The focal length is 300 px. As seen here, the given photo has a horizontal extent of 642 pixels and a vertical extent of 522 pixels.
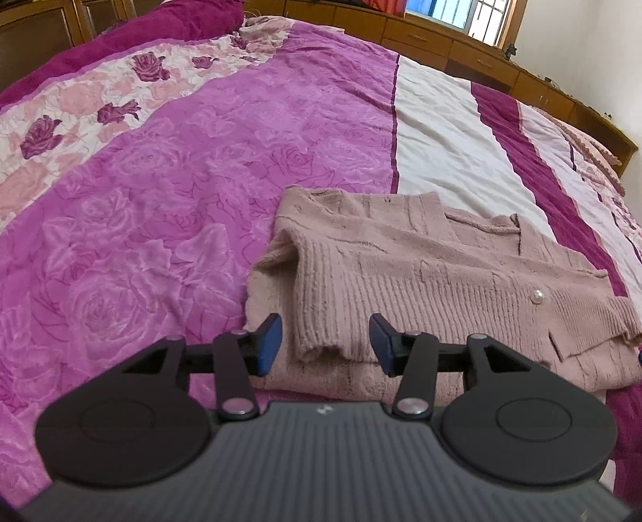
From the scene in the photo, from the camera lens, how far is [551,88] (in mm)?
1683

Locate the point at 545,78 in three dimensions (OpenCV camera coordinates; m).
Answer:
(2.205, -1.686, 2.008)

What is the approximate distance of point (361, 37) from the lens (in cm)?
185.9

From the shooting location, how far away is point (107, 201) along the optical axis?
26.0 centimetres

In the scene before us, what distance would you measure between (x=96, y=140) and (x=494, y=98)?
1168 millimetres

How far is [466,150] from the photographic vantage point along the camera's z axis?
540 mm

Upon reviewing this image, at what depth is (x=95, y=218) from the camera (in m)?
0.24

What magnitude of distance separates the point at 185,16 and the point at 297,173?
90.2cm

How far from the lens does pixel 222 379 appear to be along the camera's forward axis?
6.9 centimetres

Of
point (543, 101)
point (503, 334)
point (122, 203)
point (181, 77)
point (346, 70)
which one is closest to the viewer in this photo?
point (503, 334)

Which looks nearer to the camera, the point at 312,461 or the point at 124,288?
the point at 312,461

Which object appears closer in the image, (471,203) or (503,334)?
(503,334)

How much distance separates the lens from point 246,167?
1.109ft

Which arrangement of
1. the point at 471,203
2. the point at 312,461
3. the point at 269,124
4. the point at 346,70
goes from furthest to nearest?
the point at 346,70
the point at 269,124
the point at 471,203
the point at 312,461

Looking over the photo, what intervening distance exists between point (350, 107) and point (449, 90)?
1.590ft

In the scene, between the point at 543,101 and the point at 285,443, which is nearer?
the point at 285,443

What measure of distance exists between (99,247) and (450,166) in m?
0.52

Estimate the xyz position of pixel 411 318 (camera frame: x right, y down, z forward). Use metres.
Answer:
(0.056, 0.046, 0.185)

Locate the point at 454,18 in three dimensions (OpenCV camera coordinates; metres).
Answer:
(1.261, -2.226, 2.060)

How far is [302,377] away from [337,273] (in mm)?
73

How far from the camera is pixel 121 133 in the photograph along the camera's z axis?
14.43 inches

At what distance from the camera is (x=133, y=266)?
21.0 cm

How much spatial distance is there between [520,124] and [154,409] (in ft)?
3.77
